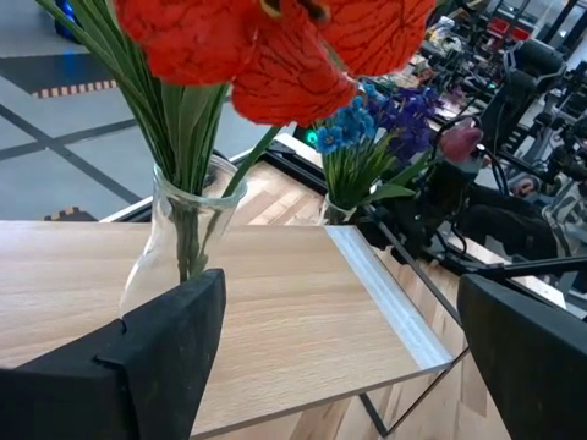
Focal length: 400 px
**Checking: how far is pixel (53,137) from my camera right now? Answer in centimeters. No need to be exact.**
About 217 cm.

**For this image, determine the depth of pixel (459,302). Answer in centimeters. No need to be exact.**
About 11 cm.

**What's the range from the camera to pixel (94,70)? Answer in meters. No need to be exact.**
About 2.89 m.

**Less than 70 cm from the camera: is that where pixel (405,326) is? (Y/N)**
Y.

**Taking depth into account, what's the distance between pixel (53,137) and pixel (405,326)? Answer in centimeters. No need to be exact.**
About 234 cm.

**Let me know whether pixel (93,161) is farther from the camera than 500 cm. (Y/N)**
N.

